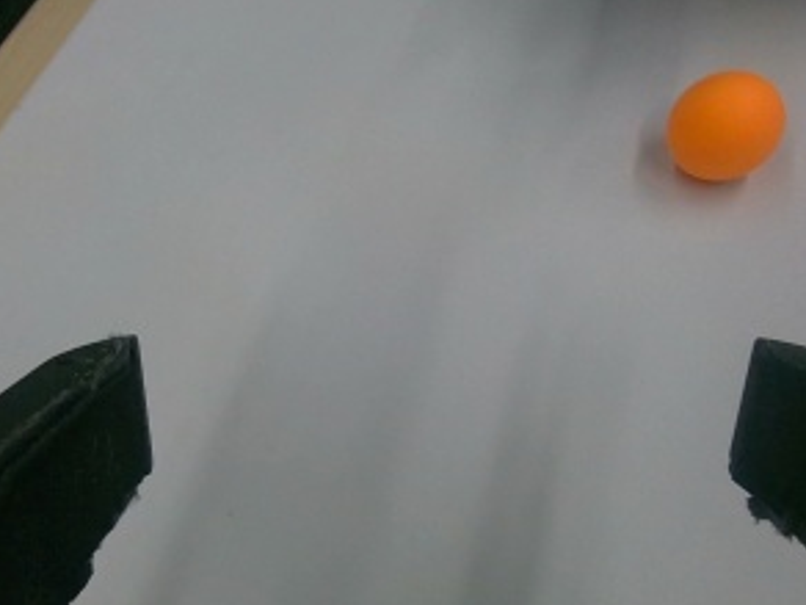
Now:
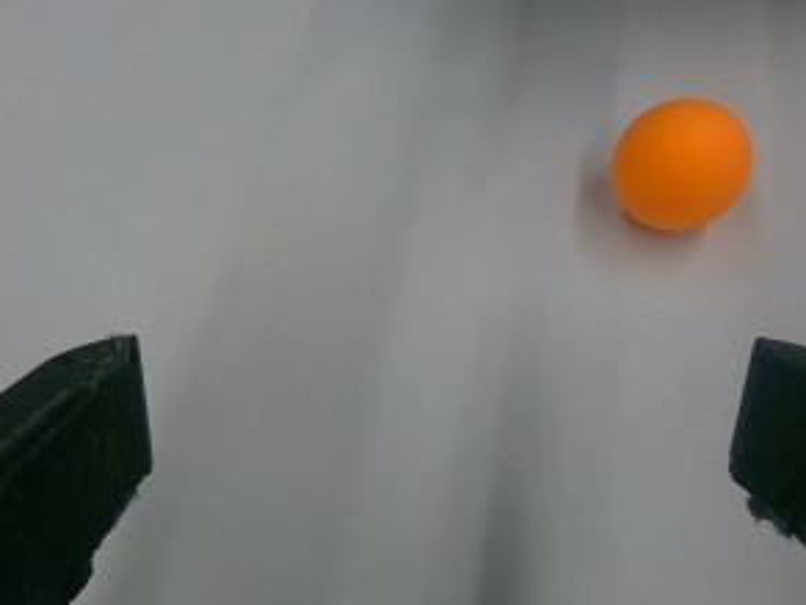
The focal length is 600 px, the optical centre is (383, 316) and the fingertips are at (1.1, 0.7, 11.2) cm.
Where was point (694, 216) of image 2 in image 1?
[735, 168]
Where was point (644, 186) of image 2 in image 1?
[693, 144]
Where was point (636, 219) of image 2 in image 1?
[685, 171]
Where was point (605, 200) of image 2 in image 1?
[660, 156]
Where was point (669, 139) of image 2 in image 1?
[714, 103]
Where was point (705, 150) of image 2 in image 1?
[745, 112]
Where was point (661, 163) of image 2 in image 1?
[707, 124]
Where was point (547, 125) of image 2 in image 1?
[614, 100]
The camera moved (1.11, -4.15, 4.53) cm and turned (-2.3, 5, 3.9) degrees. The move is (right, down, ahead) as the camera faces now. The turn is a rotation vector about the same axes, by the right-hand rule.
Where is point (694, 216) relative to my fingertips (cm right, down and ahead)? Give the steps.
Same point in image 1: (735, 168)
Lens distortion: small
Corrected for the turn = (735, 168) rotated by (2.3, -5, -3.9) degrees = (660, 128)
Shift in y = 128 - 216 = -88 px
Pixels from centre = 128 - 316 = -188 px
Depth = (focal length * move down - pixels from centre * move ahead) / shift = (600 * (-4.15) - (-188) * 4.53) / (-88) = (-2490 - (-851.64)) / (-88) = -1638.36 / (-88) = 18.6 cm
Right of the camera = (x - centre x) * depth / focal length = (694 - 383) * 18.6 / 600 = 9.6 cm
Down from the camera = (y - centre y) * depth / focal length = (216 - 316) * 18.6 / 600 = -3.1 cm
From the fingertips = (right, down, depth) - fingertips = (9.6, -3.1, 18.6) - (1.1, 0.7, 11.2) = (8.5, -3.8, 7.4) cm
Would closing now pinch that exact spot? no
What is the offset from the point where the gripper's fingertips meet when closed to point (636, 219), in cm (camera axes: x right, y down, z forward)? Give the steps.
Same point in image 1: (685, 171)
Lens distortion: small
Corrected for the turn = (685, 171) rotated by (2.3, -5, -3.9) degrees = (614, 133)
Shift in y = 133 - 219 = -86 px
Pixels from centre = 133 - 316 = -183 px
Depth = (focal length * move down - pixels from centre * move ahead) / shift = (600 * (-4.15) - (-183) * 4.53) / (-86) = (-2490 - (-828.99)) / (-86) = -1661.01 / (-86) = 19.3 cm
Right of the camera = (x - centre x) * depth / focal length = (636 - 383) * 19.3 / 600 = 8.1 cm
Down from the camera = (y - centre y) * depth / focal length = (219 - 316) * 19.3 / 600 = -3.1 cm
From the fingertips = (right, down, depth) - fingertips = (8.1, -3.1, 19.3) - (1.1, 0.7, 11.2) = (7.0, -3.8, 8.1) cm
Would closing now pinch that exact spot? no
